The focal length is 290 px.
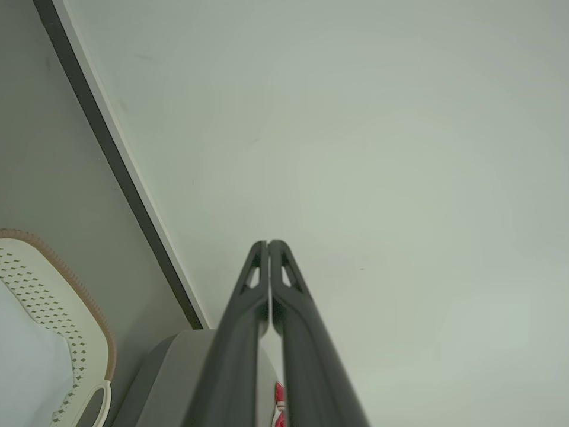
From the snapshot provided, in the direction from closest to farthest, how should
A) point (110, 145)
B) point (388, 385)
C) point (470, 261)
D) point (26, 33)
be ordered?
1. point (26, 33)
2. point (110, 145)
3. point (470, 261)
4. point (388, 385)

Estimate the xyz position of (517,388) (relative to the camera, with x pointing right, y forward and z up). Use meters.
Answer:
(0.865, 1.063, -0.649)

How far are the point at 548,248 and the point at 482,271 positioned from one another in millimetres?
161

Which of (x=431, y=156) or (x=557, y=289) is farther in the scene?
(x=557, y=289)

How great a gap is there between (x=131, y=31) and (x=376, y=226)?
2.274 ft

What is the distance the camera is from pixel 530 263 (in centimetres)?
78.6

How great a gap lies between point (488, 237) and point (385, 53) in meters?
0.520

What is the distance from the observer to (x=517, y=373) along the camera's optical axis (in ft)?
3.344

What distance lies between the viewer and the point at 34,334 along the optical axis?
1.319ft

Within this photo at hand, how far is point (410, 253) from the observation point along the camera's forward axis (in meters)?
0.787

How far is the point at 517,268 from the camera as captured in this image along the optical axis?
0.797 m

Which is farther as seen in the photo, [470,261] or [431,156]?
[470,261]

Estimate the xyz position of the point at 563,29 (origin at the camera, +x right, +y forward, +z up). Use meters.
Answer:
(0.506, 0.539, 0.333)

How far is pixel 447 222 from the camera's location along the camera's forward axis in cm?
73.9

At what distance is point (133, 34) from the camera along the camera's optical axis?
21.95 inches

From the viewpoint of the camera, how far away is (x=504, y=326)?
90.6 centimetres

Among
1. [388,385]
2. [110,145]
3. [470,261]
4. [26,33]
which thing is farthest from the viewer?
[388,385]

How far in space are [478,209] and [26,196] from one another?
94.7 centimetres

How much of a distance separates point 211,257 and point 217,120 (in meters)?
0.390

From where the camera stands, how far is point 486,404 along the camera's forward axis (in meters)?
1.129

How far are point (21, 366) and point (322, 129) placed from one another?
0.674 meters

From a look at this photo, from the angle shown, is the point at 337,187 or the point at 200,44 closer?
the point at 200,44

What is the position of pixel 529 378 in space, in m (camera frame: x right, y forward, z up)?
(0.880, 1.031, -0.590)
